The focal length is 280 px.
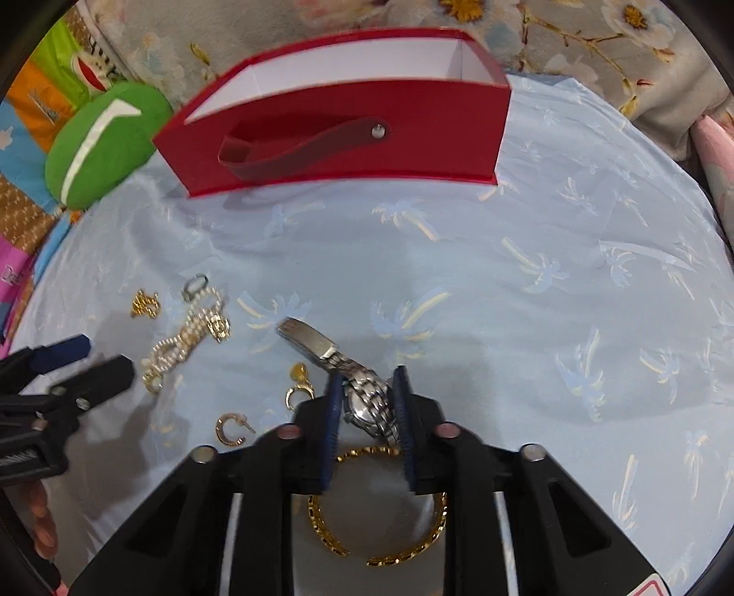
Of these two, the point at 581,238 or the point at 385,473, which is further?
the point at 581,238

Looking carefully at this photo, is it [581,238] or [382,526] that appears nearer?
[382,526]

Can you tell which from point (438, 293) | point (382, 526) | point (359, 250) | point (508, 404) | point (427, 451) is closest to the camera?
point (427, 451)

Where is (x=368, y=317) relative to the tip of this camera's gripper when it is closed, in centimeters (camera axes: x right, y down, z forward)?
(-0.1, -3.1, 2.5)

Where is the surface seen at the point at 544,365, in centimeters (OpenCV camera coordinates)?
(9.2, 3.0, 12.6)

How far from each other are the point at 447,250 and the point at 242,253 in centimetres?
14.5

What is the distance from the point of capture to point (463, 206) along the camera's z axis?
197 mm

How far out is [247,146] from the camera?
0.650ft

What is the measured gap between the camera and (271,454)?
0.065 m

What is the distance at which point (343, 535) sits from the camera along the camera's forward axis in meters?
0.094

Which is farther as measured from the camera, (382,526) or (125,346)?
(125,346)

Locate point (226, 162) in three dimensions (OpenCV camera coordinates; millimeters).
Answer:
(-114, -117, 186)

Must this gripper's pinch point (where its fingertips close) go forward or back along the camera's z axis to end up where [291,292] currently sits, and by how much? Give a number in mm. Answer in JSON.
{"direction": "forward", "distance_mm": 39}

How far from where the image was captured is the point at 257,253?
0.628 ft

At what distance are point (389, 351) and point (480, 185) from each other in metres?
0.165

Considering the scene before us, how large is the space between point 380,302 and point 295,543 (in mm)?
134

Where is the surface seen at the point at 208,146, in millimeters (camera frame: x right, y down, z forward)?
(-148, -150, 200)

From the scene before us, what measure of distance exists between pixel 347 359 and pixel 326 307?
0.037 meters

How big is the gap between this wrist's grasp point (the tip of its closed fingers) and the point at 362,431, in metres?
0.022

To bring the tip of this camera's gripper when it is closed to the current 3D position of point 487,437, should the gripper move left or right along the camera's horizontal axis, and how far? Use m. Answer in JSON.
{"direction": "right", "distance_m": 0.053}

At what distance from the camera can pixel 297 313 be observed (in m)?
0.160

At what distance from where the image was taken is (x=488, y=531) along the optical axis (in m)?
0.041

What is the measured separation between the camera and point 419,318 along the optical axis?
0.491ft

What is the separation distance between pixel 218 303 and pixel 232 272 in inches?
1.05

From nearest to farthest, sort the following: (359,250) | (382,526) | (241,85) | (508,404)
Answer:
(382,526) < (508,404) < (359,250) < (241,85)

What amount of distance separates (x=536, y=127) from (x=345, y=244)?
0.298m

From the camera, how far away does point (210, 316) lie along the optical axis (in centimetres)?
15.7
